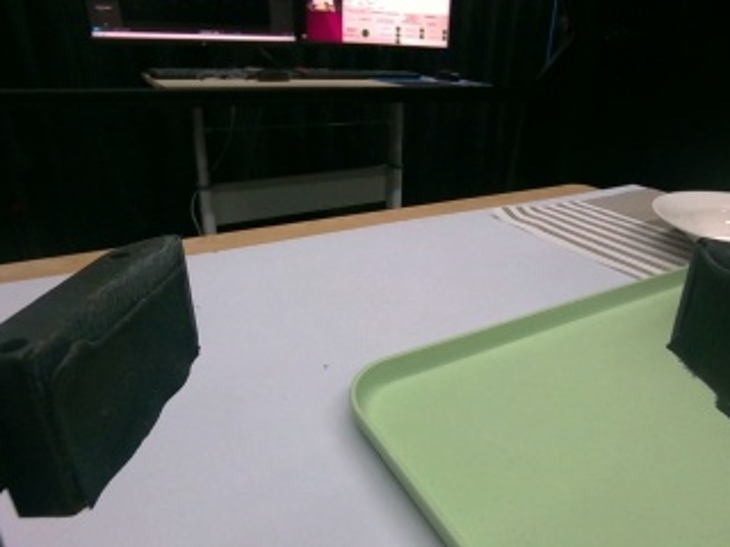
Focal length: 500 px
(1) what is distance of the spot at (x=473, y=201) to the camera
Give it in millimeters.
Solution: The estimated depth of the spot at (x=473, y=201) from the camera is 685 mm.
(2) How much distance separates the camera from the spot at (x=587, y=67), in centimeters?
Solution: The spot at (x=587, y=67) is at a depth of 123.6 cm.
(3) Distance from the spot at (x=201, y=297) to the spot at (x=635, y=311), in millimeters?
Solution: Going straight from the spot at (x=635, y=311) to the spot at (x=201, y=297) covers 323 mm.
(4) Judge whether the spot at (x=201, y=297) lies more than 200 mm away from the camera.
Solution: yes
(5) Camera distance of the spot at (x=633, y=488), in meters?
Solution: The estimated depth of the spot at (x=633, y=488) from the camera is 0.207 m.
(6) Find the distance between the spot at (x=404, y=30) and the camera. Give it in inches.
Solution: The spot at (x=404, y=30) lies at roughly 68.1 in from the camera.
